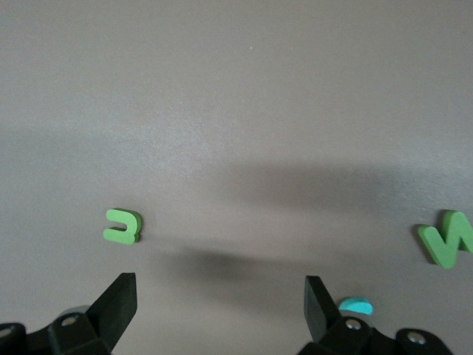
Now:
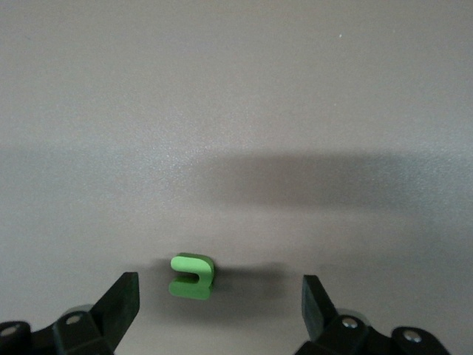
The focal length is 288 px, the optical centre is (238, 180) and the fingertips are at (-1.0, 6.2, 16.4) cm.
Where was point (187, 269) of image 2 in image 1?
[119, 219]
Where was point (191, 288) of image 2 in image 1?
[119, 234]
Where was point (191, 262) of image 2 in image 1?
[122, 215]
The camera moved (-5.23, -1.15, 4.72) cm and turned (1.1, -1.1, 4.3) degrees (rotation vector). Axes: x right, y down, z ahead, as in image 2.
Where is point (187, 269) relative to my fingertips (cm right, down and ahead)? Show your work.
In image 1: (119, 219)
Lens distortion: small
Corrected for the turn = (119, 219) rotated by (-1.1, 1.1, -4.3) degrees = (129, 233)
Parallax in x = 129 - 187 = -58 px
Pixels from centre = 129 - 238 = -109 px
Depth = (focal length × move right - pixels from centre × move ahead) / parallax = (288 × (-5.23) - (-109) × 4.72) / (-58) = (-1506.24 - (-514.48)) / (-58) = -991.76 / (-58) = 17.1 cm
Right of the camera = (x - centre x) × depth / focal length = (187 - 238) × 17.1 / 288 = -3.0 cm
Down from the camera = (y - centre y) × depth / focal length = (269 - 180) × 17.1 / 288 = 5.3 cm
Offset = (right, down, depth) - fingertips = (-3.0, 5.3, 17.1) - (-1.0, 6.2, 16.4) = (-2.0, -0.9, 0.7) cm
If I closed now, would that point be between the fingertips? maybe
